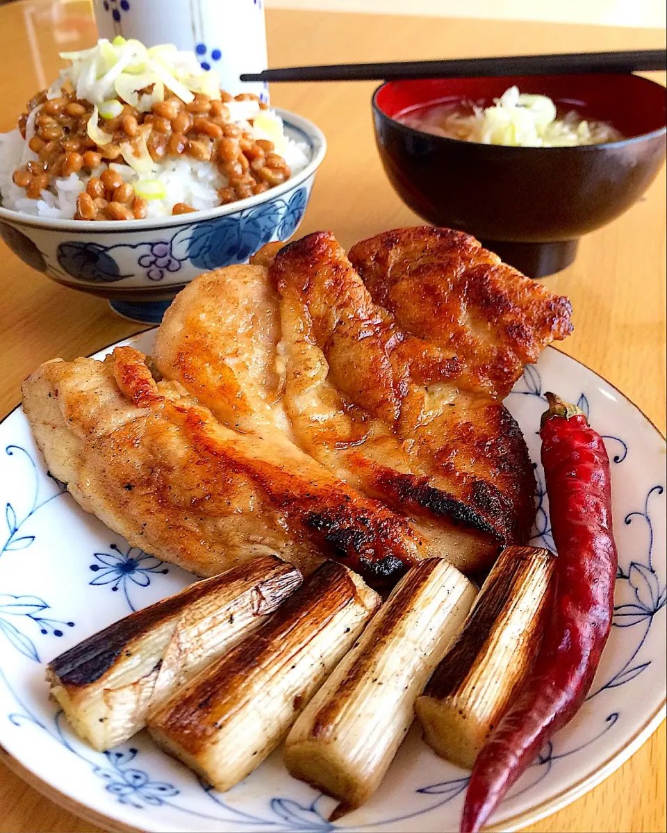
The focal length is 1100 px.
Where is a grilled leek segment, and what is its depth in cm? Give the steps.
Pixel: (377, 686)
Opposite edges: (317, 788), (449, 565)
Span in pixels = sqrt((449 - 317)^2 + (788 - 565)^2) = 259 px
Physical span: about 5.9 cm
Depth = focal length * physical span / span in pixels = 1100 * 5.9 / 259 = 25.1 cm
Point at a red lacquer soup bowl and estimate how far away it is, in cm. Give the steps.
Pixel: (525, 176)
Opposite edges: (385, 167), (663, 159)
Span in pixels = sqrt((663 - 385)^2 + (167 - 159)^2) = 278 px
Physical span: about 10.1 cm
Depth = focal length * physical span / span in pixels = 1100 * 10.1 / 278 = 40.0 cm
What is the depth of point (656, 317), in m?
0.430
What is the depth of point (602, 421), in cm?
32.8
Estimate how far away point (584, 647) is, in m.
0.266
